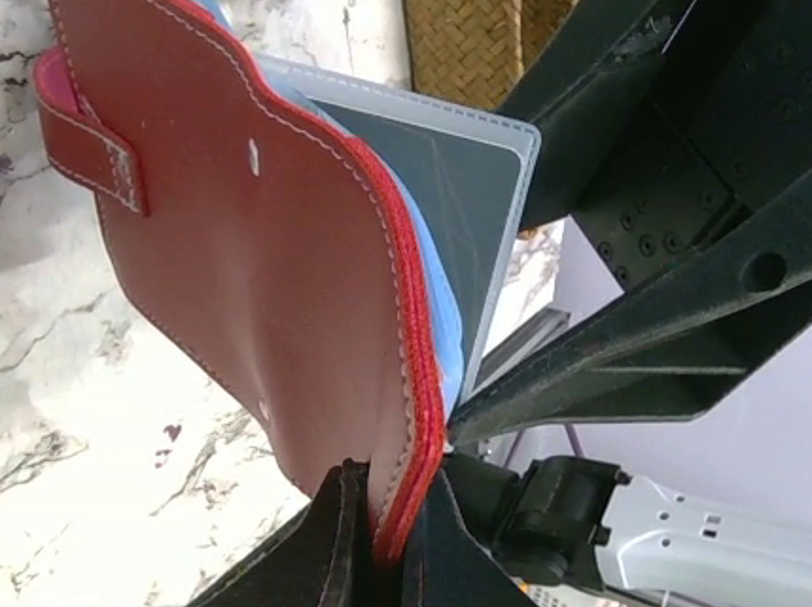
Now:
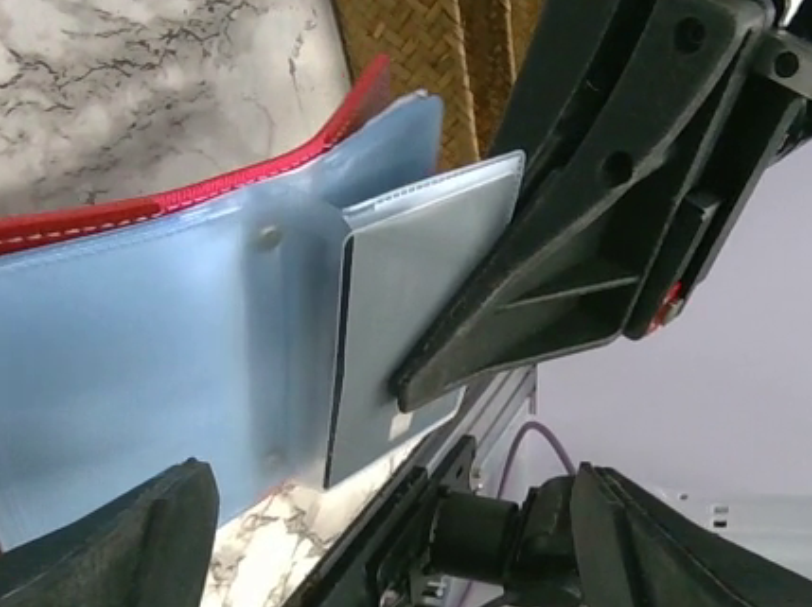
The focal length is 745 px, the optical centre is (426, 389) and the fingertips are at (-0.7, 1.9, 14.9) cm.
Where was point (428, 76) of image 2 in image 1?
[481, 41]
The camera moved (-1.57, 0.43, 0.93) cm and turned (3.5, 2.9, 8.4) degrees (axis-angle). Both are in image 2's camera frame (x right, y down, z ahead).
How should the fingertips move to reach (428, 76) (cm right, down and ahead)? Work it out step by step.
Match in image 1: (481, 41)
Lens distortion: small
Corrected for the turn = (481, 41) rotated by (-3.5, -2.9, -8.4) degrees = (396, 94)
Shift in x = 396 - 428 = -32 px
Pixels from centre = 396 - 426 = -30 px
Depth = (focal length × move right - pixels from centre × move ahead) / shift = (745 × (-1.57) - (-30) × 0.93) / (-32) = (-1169.65 - (-27.9)) / (-32) = -1141.75 / (-32) = 35.7 cm
Right of the camera = (x - centre x) × depth / focal length = (428 - 426) × 35.7 / 745 = 0.1 cm
Down from the camera = (y - centre y) × depth / focal length = (76 - 389) × 35.7 / 745 = -15.0 cm
Offset = (right, down, depth) - fingertips = (0.1, -15.0, 35.7) - (-0.7, 1.9, 14.9) = (0.8, -16.9, 20.8) cm
Between the fingers? no
